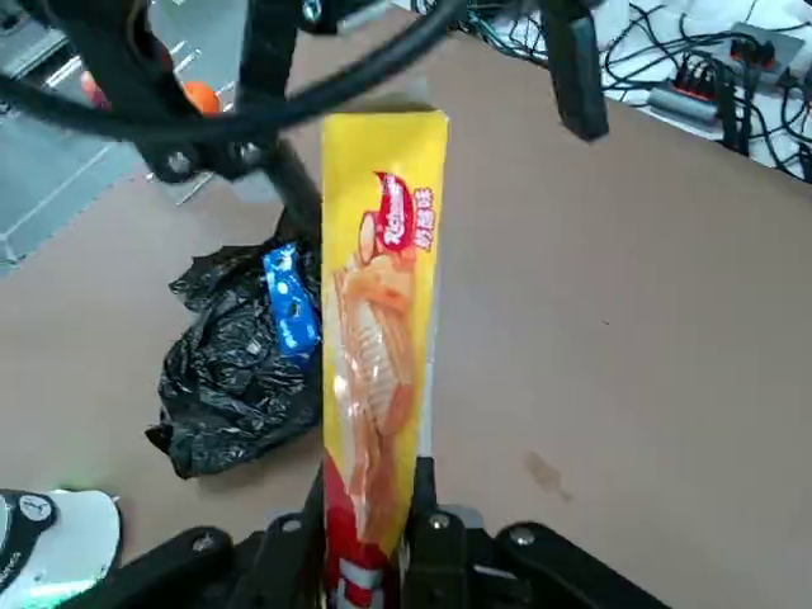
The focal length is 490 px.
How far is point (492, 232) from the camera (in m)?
0.699
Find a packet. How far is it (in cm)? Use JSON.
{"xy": [385, 157], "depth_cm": 10.9}
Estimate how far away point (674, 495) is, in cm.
49.1
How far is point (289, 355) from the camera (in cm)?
62.6
